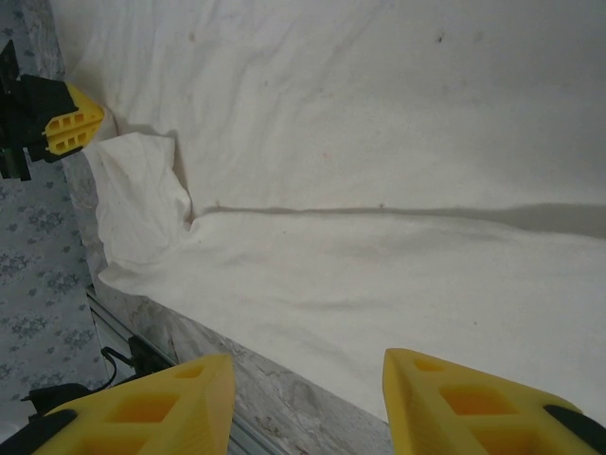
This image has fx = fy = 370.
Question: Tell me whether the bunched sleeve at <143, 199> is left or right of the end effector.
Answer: left

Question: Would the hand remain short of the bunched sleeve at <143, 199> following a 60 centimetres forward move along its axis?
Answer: no

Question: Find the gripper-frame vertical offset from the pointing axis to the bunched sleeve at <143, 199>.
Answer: 6.5 centimetres down

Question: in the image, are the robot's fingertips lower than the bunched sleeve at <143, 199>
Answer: yes

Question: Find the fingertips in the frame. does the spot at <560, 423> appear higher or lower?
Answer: lower

